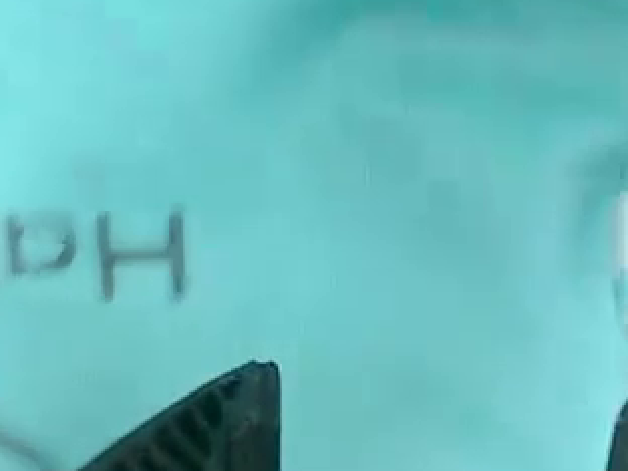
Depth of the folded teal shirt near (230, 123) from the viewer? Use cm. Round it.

17 cm

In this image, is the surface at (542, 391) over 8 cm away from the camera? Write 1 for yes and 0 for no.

1

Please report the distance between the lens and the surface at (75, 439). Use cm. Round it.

18 cm

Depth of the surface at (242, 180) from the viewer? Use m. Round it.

0.17 m

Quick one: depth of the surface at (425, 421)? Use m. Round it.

0.18 m

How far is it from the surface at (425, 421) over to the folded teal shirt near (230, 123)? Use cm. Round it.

7 cm

